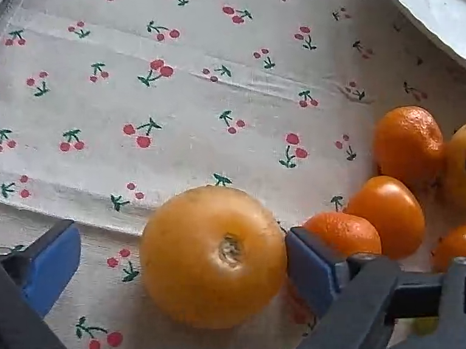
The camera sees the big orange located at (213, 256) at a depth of 13.0cm.
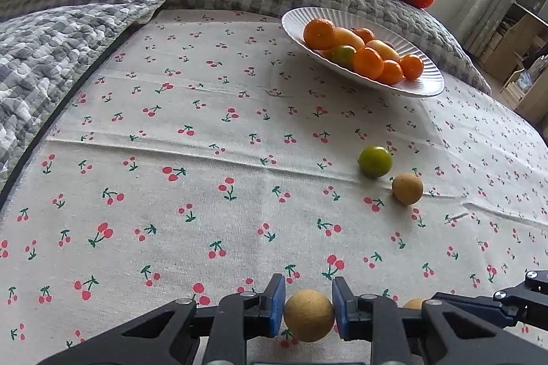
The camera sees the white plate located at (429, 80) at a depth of 31.9cm.
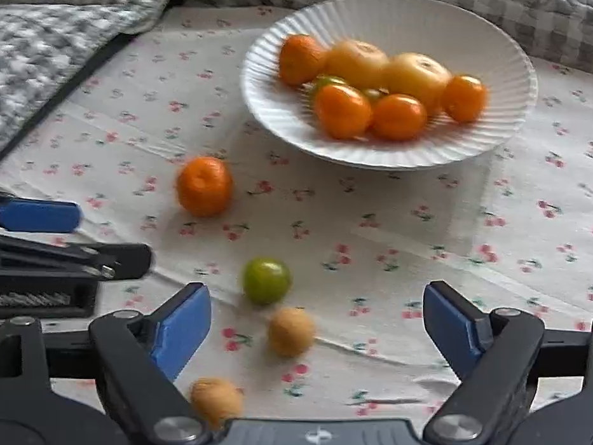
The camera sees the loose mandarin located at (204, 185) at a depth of 29.0cm.
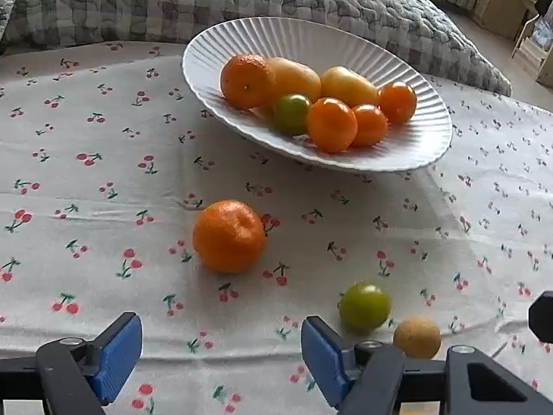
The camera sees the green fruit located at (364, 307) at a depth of 20.4cm.
